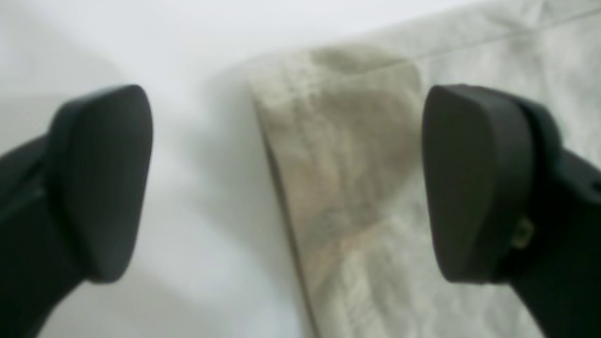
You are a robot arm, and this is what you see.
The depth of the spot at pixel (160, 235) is 133 millimeters.
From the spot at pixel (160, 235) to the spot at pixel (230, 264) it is 22 millimeters.
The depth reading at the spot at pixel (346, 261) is 131 millimeters.
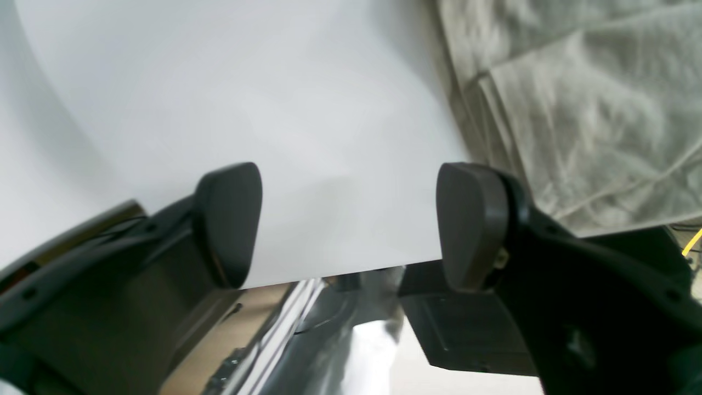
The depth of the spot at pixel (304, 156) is 199 millimeters.
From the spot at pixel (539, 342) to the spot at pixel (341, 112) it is 143 millimeters.
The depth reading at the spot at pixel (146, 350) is 64 millimeters.
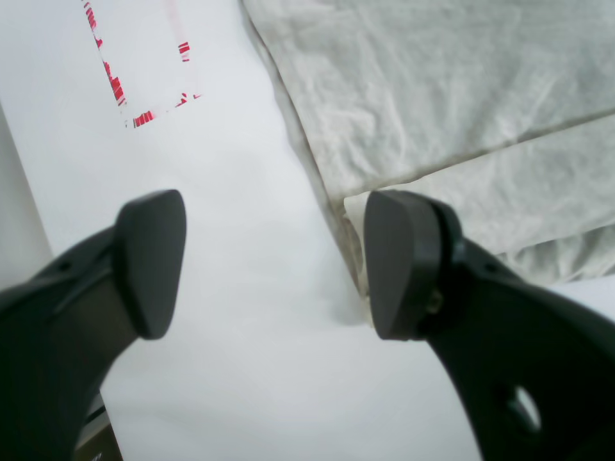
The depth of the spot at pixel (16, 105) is 336 millimeters.
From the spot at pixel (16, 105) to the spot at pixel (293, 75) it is 303 millimeters.
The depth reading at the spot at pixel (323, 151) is 242 millimeters.
